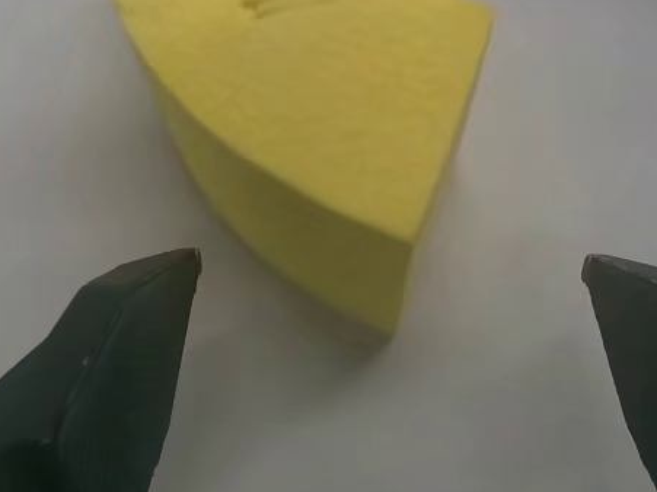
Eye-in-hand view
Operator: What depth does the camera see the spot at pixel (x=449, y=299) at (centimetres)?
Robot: Around 12 centimetres.
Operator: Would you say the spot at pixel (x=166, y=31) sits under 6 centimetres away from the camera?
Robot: No.
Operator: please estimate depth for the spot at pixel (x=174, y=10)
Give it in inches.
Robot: Around 4 inches.
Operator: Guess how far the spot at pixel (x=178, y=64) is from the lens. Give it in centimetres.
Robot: Around 9 centimetres.
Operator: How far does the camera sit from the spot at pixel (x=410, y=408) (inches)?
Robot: Around 4 inches.
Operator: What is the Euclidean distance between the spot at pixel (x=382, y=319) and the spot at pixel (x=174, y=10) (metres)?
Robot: Around 0.07 metres.
